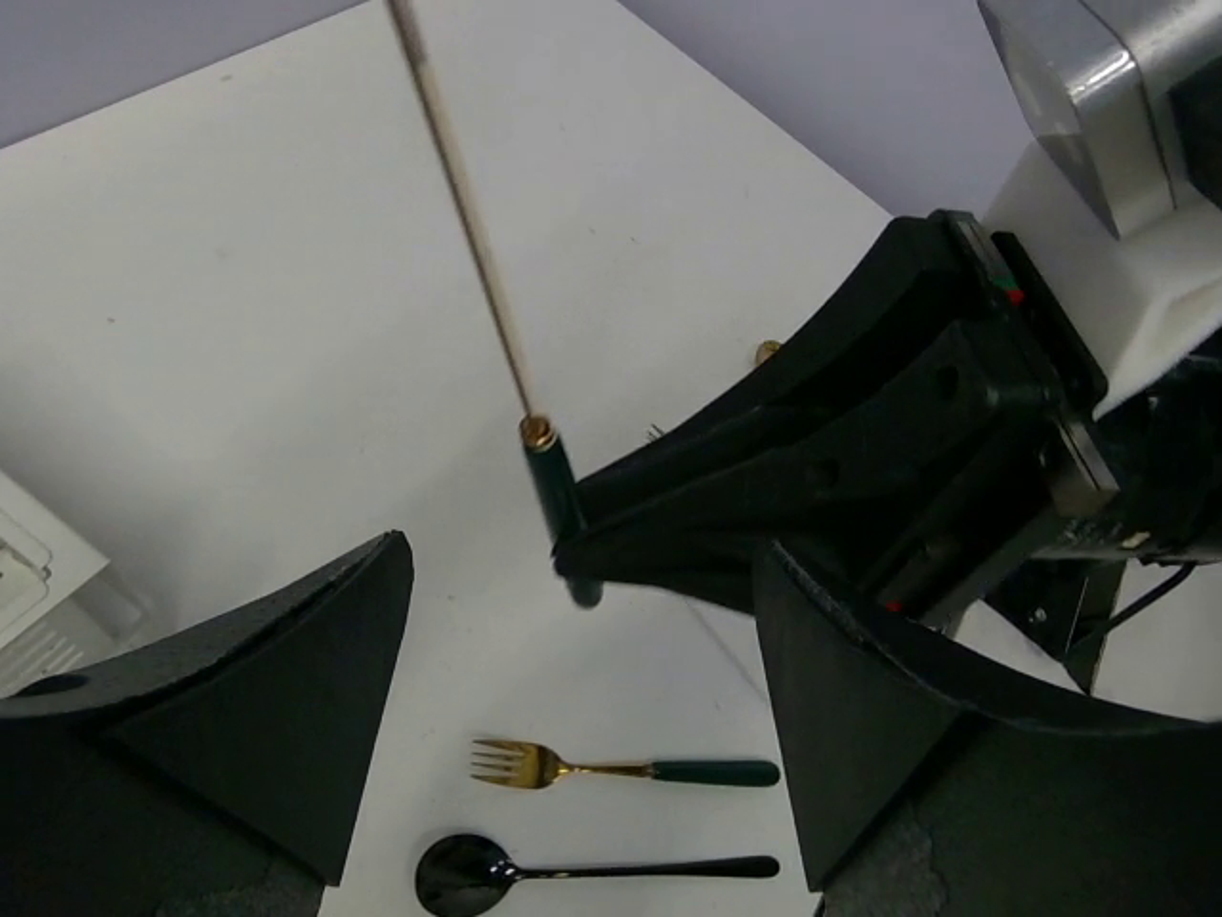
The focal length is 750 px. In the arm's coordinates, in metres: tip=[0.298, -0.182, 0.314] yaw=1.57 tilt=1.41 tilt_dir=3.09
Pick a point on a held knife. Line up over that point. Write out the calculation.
Held knife: pixel (550, 488)
Going straight down, the gripper lands at: (429, 763)
Error right in the picture: about 0.000 m
Error up in the picture: about 0.030 m
Picture right, in the arm's axes = (cos(yaw), sin(yaw)) = (cos(1.57), sin(1.57)) = (0.001, 1.000)
Picture up, in the arm's axes = (-sin(yaw), cos(yaw)) = (-1.000, 0.001)
Move = error right * picture right + error up * picture up = 0.000 * (0.001, 1.000) + 0.030 * (-1.000, 0.001) = (-0.030, 0.000) m
New position = tip + move = (0.298, -0.182) + (-0.030, 0.000) = (0.268, -0.182) m
Distance to move = sqrt((-0.030)^2 + 0.000^2) = 0.030 m
Already lined up (within 0.02 m)? 0.030 >= 0.02, so no
